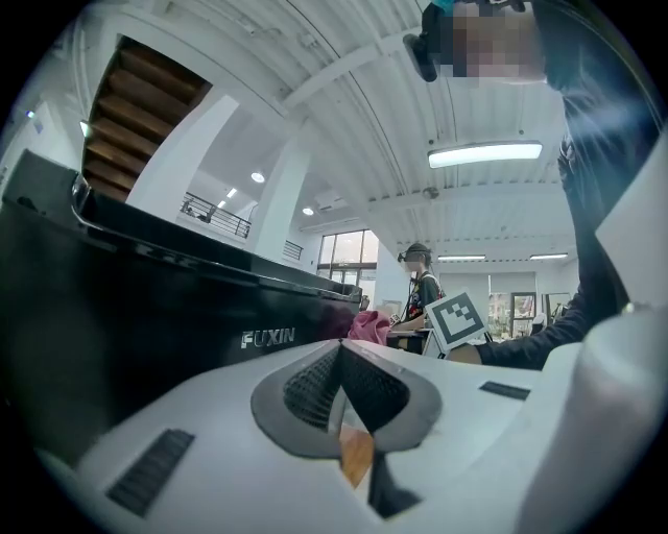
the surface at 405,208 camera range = 228 cm
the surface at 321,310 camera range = 18 cm
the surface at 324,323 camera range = 18 cm
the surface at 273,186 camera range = 113 cm
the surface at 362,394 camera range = 8 cm
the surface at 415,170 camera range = 177 cm
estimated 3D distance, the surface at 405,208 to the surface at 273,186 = 195 cm
